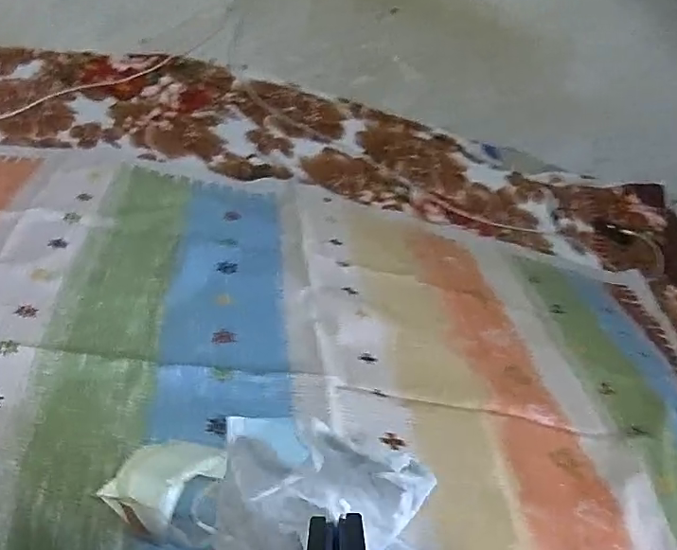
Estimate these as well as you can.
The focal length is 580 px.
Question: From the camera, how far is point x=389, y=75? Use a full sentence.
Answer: Measured from the camera, point x=389, y=75 is 112.2 cm away.

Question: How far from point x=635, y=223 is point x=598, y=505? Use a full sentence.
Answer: The 3D distance between point x=598, y=505 and point x=635, y=223 comes to 84.5 cm.

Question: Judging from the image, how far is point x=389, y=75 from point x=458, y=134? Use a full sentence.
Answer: The actual distance between point x=389, y=75 and point x=458, y=134 is close to 19.5 cm.

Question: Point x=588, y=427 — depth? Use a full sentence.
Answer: By my estimate, point x=588, y=427 is 59.2 cm from the camera.

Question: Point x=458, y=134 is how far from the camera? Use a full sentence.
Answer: Point x=458, y=134 appears at a camera distance of 119.3 cm.

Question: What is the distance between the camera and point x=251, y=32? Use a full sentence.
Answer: Point x=251, y=32 is at a depth of 105.5 cm.

